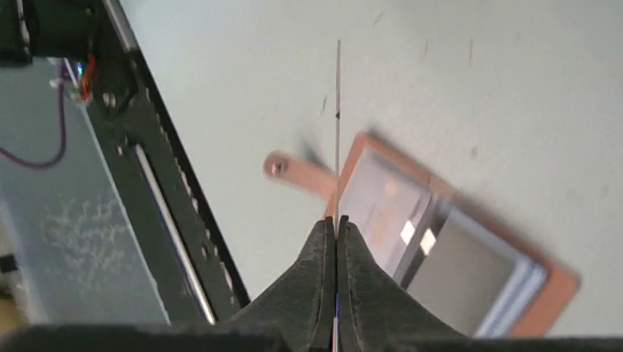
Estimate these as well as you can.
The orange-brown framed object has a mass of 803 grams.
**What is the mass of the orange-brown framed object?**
Its mass is 803 grams.

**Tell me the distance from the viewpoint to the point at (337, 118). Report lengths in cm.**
34.7

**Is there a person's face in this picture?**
No, there isn't.

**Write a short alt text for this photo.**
Dark gripper fingers above a pale surface, near an orange-brown framed object with grey and white panels.

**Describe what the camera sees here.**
Dark gripper fingers come up from the bottom edge, with a thin line extending above them over a pale surface. Beyond them is a tilted orange-brown frame with a rounded tab, holding light and grey panels. At the left there is a dark bar with metal rods, along with some coloured wires.

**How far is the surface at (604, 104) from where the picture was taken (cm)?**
23.4

